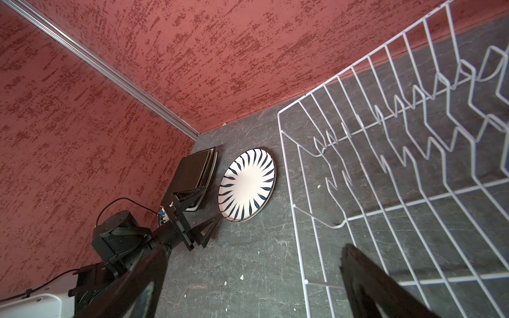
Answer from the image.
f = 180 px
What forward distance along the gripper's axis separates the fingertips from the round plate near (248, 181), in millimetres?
Approximately 356 millimetres
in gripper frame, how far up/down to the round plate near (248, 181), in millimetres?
Down by 202 millimetres
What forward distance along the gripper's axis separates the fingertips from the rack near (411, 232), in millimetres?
Approximately 111 millimetres
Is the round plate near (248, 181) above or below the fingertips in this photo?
Above
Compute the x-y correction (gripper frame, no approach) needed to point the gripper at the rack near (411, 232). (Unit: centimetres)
Right by 22.2 centimetres, down by 11.3 centimetres
